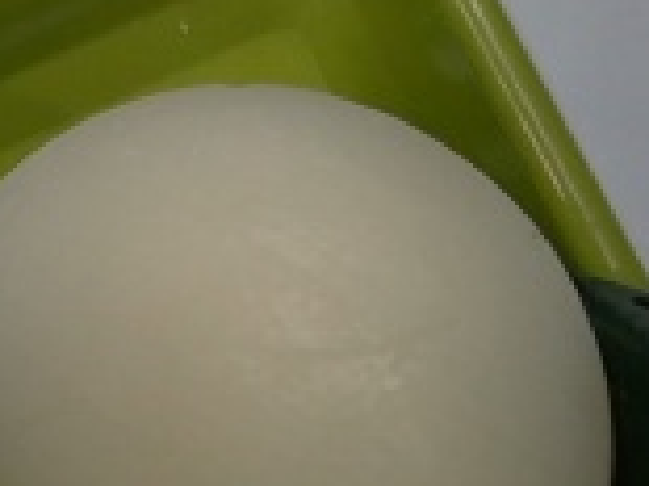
Q1. Guess how far pixel [450, 228] is from the lens. Round it.
A1. It's roughly 3 inches from the lens.

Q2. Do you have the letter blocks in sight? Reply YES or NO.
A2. NO.

Q3. is the camera less than 4 inches away from the smooth cream-white ball @ [249, 425]
Reply YES or NO. If it isn't there, say "missing".
A3. YES.

Q4. depth of pixel [10, 307]
Round it.
A4. Somewhere near 3 inches.

